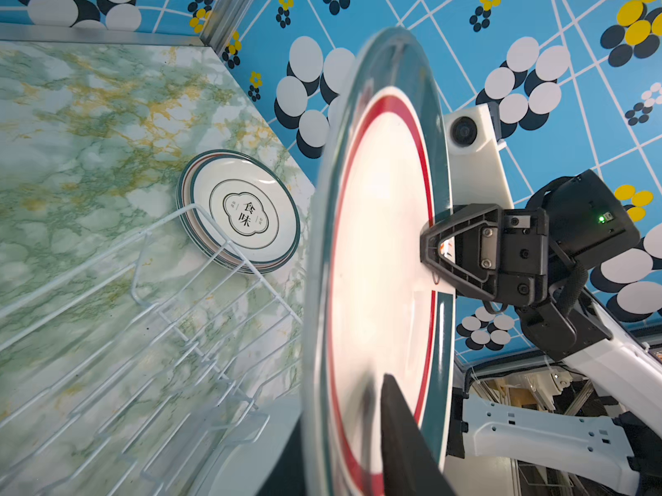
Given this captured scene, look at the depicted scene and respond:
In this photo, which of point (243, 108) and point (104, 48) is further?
point (243, 108)

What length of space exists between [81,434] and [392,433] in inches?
12.84

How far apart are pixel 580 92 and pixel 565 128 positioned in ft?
0.176

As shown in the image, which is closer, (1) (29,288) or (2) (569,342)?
(2) (569,342)

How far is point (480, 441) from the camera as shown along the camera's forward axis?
1.279ft

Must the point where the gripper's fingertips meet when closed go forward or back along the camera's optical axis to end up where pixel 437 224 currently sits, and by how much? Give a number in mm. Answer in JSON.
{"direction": "forward", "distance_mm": 74}

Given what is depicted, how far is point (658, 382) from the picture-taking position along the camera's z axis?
25.3 cm

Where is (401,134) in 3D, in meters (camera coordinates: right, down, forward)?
(0.029, -0.043, 0.108)

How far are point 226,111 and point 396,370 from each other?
1.849ft

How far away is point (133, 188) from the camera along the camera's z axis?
374 millimetres

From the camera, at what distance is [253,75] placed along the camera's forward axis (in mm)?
626

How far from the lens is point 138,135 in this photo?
1.322 feet

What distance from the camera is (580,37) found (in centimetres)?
38.0

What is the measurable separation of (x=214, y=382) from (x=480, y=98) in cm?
59.0

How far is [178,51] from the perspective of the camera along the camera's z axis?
1.673 ft

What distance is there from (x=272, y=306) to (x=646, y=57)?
669 millimetres

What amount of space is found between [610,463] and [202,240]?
560 mm

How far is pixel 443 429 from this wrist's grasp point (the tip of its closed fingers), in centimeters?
12.1

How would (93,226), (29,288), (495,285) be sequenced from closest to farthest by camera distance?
(495,285), (29,288), (93,226)

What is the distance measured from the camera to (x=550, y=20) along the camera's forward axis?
15.19 inches

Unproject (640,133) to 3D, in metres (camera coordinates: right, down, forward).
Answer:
(0.509, -0.175, 0.403)

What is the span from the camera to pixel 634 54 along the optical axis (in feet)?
1.193

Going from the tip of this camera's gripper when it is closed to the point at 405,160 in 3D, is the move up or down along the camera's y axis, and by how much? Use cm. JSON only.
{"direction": "up", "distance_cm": 8.1}

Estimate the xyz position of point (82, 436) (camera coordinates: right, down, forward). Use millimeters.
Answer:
(-215, 153, 275)

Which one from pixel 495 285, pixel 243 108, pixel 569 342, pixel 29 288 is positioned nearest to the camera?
pixel 495 285

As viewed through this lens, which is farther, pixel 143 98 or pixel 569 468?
pixel 143 98

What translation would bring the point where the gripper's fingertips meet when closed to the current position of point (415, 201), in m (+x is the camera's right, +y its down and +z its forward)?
(0.037, -0.068, 0.045)
